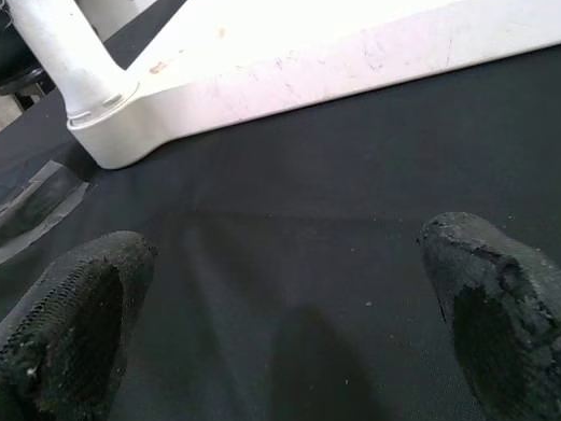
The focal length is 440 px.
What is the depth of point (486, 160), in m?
0.171
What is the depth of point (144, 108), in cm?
26.7
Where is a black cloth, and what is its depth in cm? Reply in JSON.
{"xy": [292, 334], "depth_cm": 14.6}
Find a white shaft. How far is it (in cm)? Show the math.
Position in the image: (50, 22)
Edges: (25, 41), (77, 8)
Size in pixels = √((77 − 25)² + (41 − 8)²) = 62 px
Physical size ≈ 3.5 cm
Distance from the camera = focal length × physical size / size in pixels = 440 × 3.5 / 62 = 24.8 cm
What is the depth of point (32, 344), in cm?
6.1
